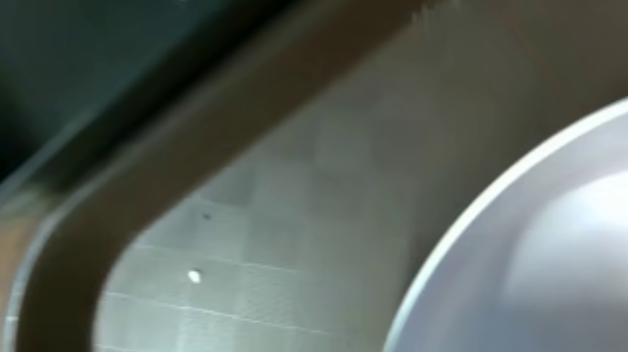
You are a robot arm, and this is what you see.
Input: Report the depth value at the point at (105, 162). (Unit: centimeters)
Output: Around 13.8 cm
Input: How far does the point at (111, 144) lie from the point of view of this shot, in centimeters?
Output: Around 13.7 cm
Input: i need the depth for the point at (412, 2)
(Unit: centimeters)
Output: Around 13.8 cm
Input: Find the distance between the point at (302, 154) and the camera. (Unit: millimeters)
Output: Around 143 mm
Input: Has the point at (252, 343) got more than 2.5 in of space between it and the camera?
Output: Yes
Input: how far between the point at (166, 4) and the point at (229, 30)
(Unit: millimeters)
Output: Around 27 mm
